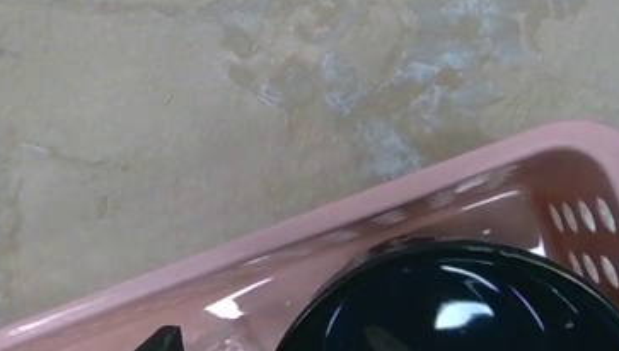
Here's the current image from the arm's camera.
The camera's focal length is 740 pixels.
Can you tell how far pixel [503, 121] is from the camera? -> About 24.6 cm.
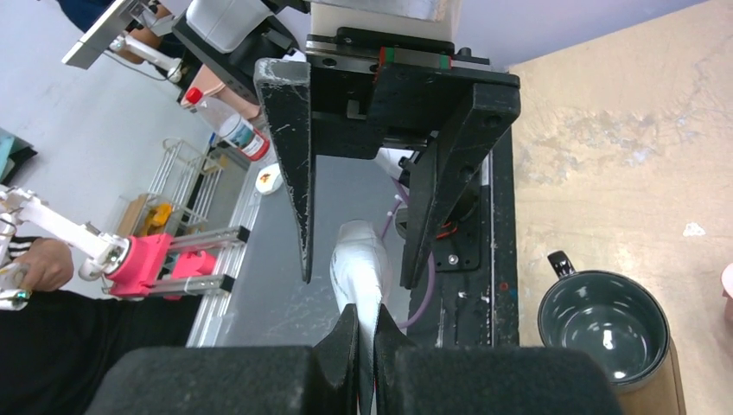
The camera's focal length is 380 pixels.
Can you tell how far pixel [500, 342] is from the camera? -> About 43.8 cm.
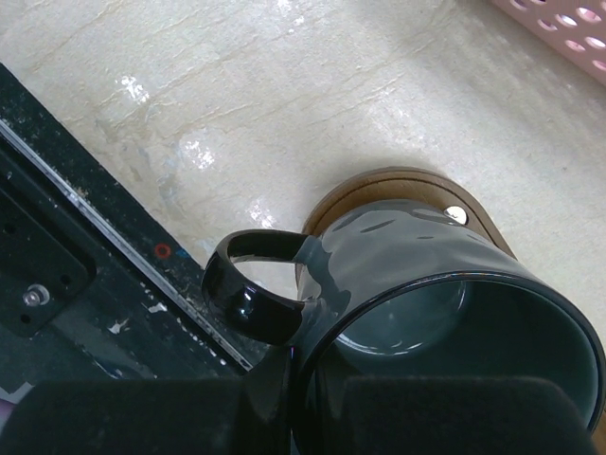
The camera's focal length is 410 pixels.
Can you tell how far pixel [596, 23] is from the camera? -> About 13.6 cm.
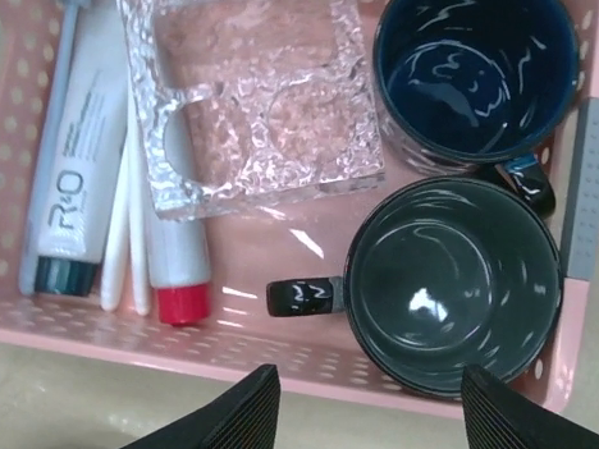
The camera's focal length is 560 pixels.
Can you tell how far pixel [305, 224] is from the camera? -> About 31.7 cm.
